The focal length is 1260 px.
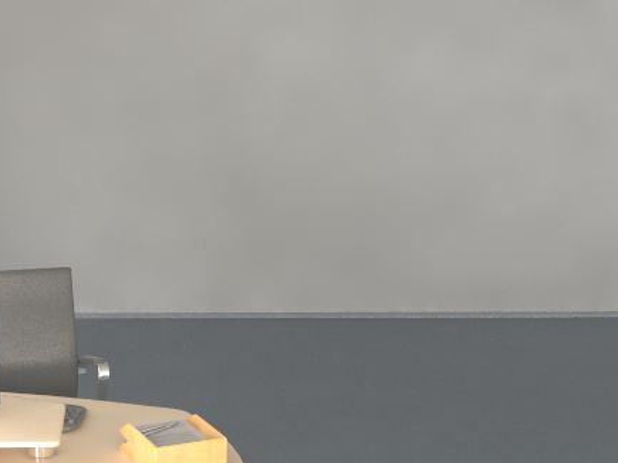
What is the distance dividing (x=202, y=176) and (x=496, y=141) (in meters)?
1.90

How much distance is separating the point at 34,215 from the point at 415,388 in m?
2.71

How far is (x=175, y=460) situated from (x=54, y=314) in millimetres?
1418

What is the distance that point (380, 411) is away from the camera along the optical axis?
6.52m

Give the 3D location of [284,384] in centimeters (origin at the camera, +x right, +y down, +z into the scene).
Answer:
(-13, 84, 690)

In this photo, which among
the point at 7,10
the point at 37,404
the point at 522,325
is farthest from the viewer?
the point at 522,325

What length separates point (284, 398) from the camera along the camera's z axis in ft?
21.9

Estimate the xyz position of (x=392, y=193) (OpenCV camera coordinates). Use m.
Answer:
(0.53, -0.24, 8.21)

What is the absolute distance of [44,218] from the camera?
7.94m

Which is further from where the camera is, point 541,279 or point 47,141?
point 541,279

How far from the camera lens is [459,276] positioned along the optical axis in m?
8.38

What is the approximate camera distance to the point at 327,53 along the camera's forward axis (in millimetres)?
7977

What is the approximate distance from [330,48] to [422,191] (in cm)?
109

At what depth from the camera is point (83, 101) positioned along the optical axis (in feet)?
25.7

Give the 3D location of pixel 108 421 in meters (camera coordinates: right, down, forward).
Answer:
(-0.66, 0.63, 4.13)

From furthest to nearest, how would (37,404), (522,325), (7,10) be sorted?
(522,325) > (7,10) > (37,404)

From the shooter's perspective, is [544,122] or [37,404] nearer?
[37,404]

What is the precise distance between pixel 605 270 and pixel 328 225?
187 centimetres

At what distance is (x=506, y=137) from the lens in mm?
8236

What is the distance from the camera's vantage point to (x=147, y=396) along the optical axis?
6.60m

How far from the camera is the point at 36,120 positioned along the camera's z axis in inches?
307

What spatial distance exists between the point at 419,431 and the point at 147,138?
278 cm
